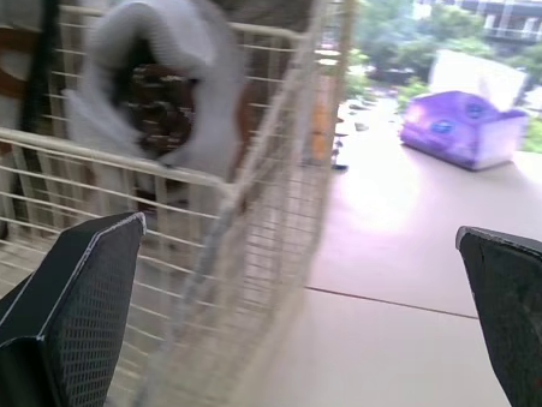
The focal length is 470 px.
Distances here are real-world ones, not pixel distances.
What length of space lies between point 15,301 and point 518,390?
80mm

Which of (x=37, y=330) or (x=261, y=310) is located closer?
(x=37, y=330)

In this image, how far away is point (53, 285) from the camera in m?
0.064

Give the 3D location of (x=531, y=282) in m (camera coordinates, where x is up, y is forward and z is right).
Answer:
(-0.013, 0.078, 0.042)

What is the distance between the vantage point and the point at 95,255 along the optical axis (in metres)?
0.072

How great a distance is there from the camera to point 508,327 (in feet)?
0.272

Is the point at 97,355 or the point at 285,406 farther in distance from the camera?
the point at 285,406

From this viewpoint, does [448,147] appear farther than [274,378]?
Yes

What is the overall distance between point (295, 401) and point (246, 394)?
23mm

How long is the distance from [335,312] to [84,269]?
22.6 centimetres

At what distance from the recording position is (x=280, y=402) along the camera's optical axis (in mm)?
218

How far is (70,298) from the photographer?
63 millimetres

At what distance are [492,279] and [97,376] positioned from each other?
7.2cm

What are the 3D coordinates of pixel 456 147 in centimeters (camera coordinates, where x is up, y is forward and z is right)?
(7.1, 60.3, 22.8)

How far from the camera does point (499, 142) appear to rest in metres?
0.611

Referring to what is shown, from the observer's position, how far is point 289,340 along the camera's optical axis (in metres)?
0.255

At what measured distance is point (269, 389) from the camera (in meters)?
0.225

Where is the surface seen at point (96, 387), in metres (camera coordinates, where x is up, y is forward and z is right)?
(-0.028, 0.071, -0.027)

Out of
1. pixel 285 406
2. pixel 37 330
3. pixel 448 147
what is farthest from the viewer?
pixel 448 147

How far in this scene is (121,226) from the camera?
8.6 centimetres

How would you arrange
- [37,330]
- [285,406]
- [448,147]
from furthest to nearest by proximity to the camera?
1. [448,147]
2. [285,406]
3. [37,330]

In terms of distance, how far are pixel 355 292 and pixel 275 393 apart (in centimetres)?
9.5
